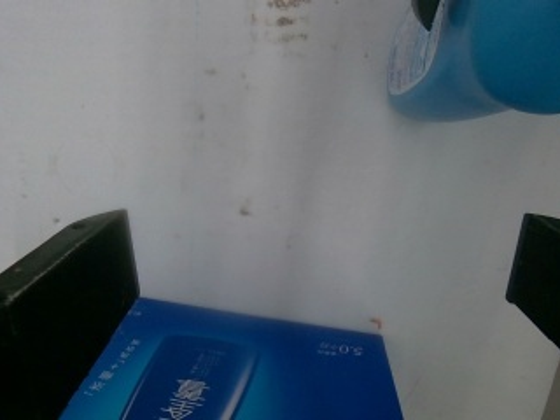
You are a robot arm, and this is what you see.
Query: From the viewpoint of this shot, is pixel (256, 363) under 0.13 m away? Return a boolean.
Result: false
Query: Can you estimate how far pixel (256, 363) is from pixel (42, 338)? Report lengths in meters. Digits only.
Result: 0.203
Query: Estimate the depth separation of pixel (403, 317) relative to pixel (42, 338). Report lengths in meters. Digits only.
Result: 0.233
